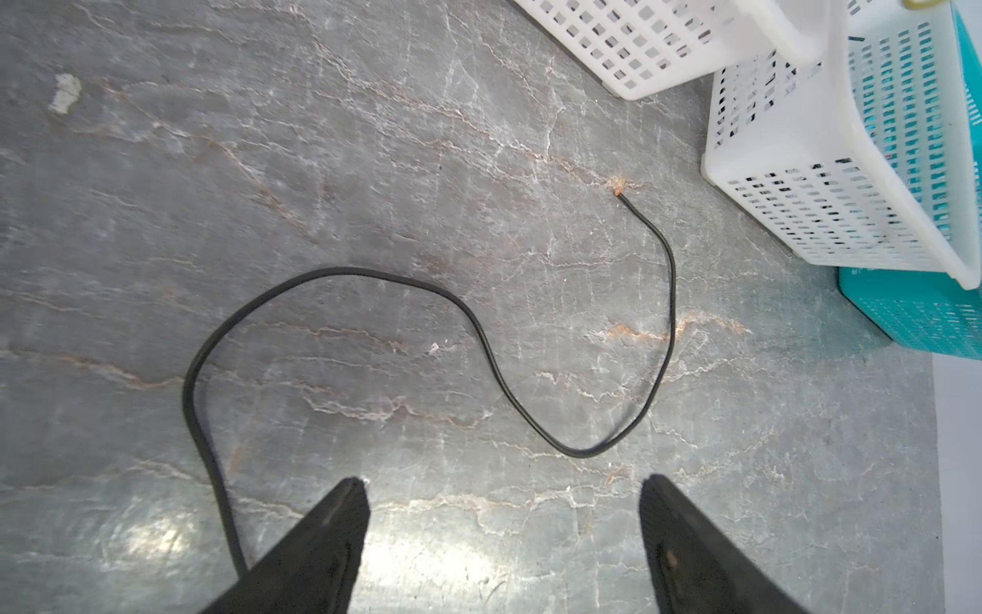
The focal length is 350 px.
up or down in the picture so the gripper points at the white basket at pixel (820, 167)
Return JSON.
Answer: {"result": "up"}
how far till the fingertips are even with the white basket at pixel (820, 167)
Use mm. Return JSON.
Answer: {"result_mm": 178}
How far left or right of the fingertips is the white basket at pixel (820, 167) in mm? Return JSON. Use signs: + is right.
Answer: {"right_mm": 216}
